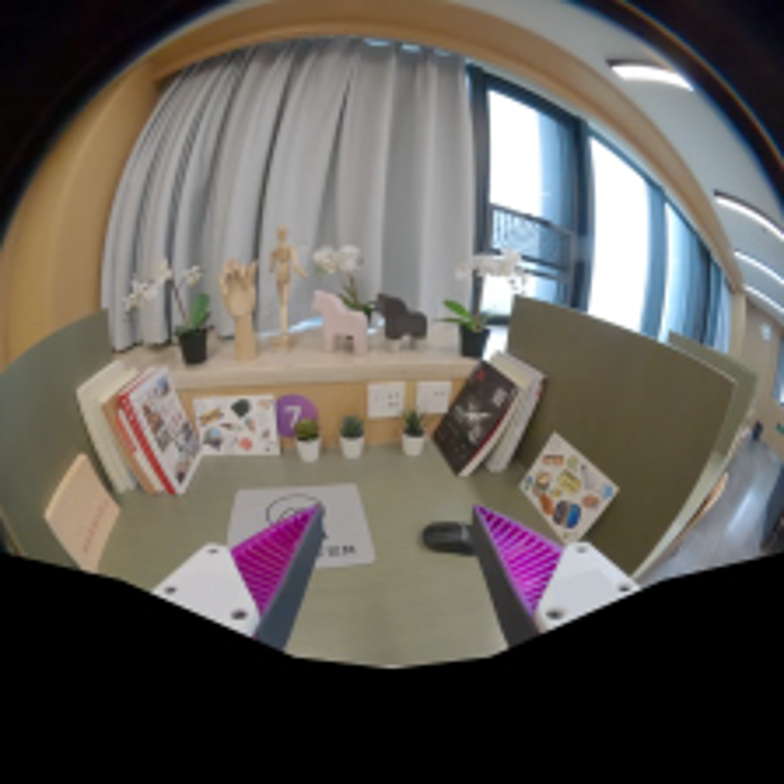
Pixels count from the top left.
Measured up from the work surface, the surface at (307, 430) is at 7.2 cm.
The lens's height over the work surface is 42.9 cm.
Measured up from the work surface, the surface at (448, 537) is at 3.2 cm.
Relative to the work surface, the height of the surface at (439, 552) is 0.0 cm.
